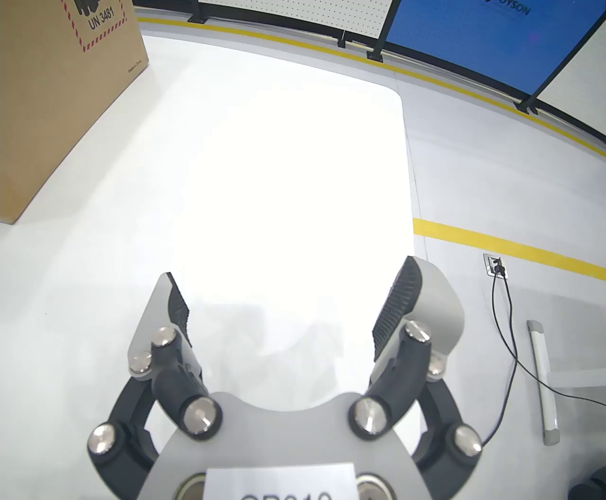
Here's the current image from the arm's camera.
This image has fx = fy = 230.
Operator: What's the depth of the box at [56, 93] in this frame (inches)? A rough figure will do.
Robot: about 8 in
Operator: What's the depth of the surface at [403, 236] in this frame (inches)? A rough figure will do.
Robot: about 10 in
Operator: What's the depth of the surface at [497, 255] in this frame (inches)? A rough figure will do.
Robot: about 43 in
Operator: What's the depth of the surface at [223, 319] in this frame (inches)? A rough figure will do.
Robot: about 8 in
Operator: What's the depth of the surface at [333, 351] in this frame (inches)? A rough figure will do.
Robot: about 8 in
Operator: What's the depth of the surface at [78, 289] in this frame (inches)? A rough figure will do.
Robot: about 7 in
